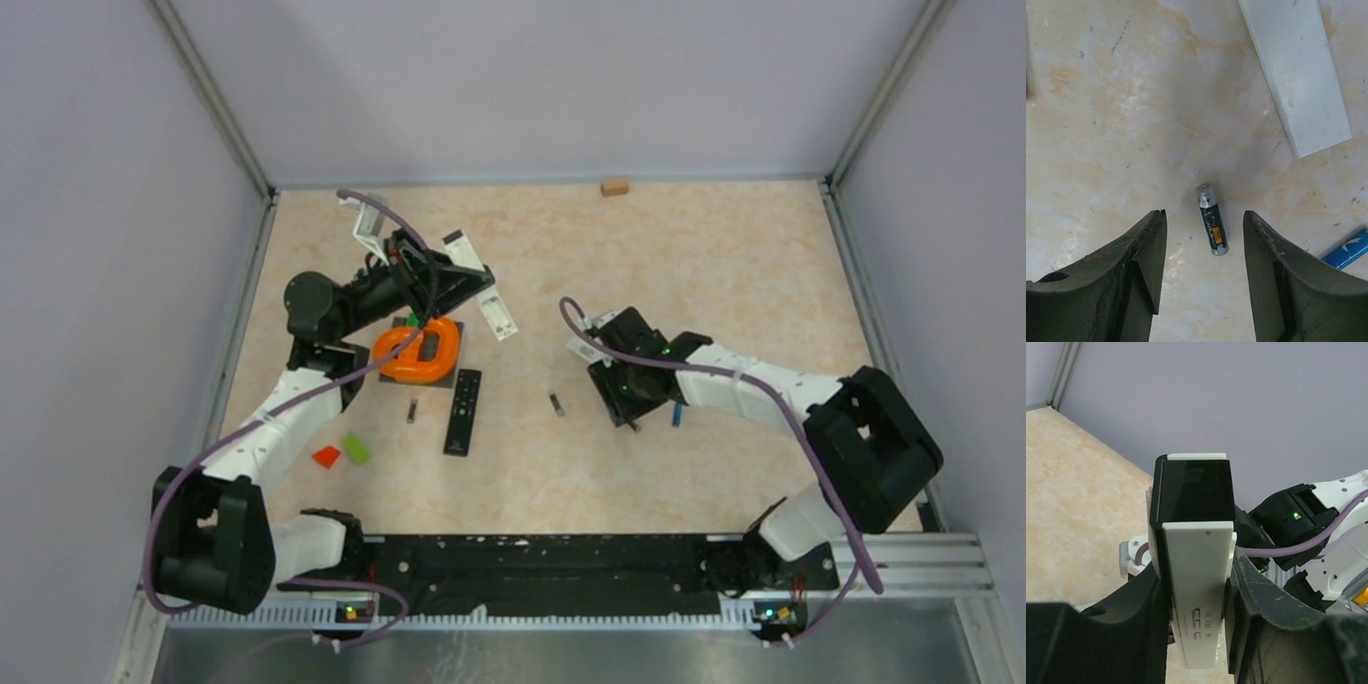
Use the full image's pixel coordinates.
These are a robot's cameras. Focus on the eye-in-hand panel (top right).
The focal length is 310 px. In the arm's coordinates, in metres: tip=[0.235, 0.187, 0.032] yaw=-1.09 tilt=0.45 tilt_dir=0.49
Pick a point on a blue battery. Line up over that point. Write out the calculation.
Blue battery: at (1350, 249)
Going straight down, the gripper lands at: (1202, 204)
Offset right in the picture ≈ 0.083 m
Offset up in the picture ≈ -0.030 m
Picture right, in the arm's axes = (cos(yaw), sin(yaw)) = (cos(-1.09), sin(-1.09)) = (0.462, -0.887)
Picture up, in the arm's axes = (-sin(yaw), cos(yaw)) = (0.887, 0.462)
Move = offset right * picture right + offset up * picture up = 0.083 * (0.462, -0.887) + (-0.030) * (0.887, 0.462) = (0.012, -0.087) m
New position = tip + move = (0.235, 0.187) + (0.012, -0.087) = (0.247, 0.100) m
Length of the move = sqrt(0.012^2 + (-0.087)^2) = 0.088 m
Already lined up (within 0.02 m)? 0.088 >= 0.02, so no
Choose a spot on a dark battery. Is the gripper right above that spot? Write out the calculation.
Dark battery: at (1213, 219)
Going straight down, the gripper lands at: (1202, 204)
Offset right in the picture ≈ 0.004 m
Offset up in the picture ≈ -0.009 m
Picture right, in the arm's axes = (cos(yaw), sin(yaw)) = (cos(-1.09), sin(-1.09)) = (0.462, -0.887)
Picture up, in the arm's axes = (-sin(yaw), cos(yaw)) = (0.887, 0.462)
Move = offset right * picture right + offset up * picture up = 0.004 * (0.462, -0.887) + (-0.009) * (0.887, 0.462) = (-0.006, -0.008) m
New position = tip + move = (0.235, 0.187) + (-0.006, -0.008) = (0.229, 0.179) m
Length of the move = sqrt((-0.006)^2 + (-0.008)^2) = 0.010 m
Lined up (within 0.02 m)? 0.010 < 0.02, so yes
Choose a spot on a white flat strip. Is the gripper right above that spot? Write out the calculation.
White flat strip: at (1296, 71)
Going straight down, the gripper lands at: (1202, 204)
Offset right in the picture ≈ 0.040 m
Offset up in the picture ≈ 0.066 m
Picture right, in the arm's axes = (cos(yaw), sin(yaw)) = (cos(-1.09), sin(-1.09)) = (0.462, -0.887)
Picture up, in the arm's axes = (-sin(yaw), cos(yaw)) = (0.887, 0.462)
Move = offset right * picture right + offset up * picture up = 0.040 * (0.462, -0.887) + 0.066 * (0.887, 0.462) = (0.077, -0.005) m
New position = tip + move = (0.235, 0.187) + (0.077, -0.005) = (0.312, 0.182) m
Length of the move = sqrt(0.077^2 + (-0.005)^2) = 0.077 m
Lined up (within 0.02 m)? 0.077 >= 0.02, so no
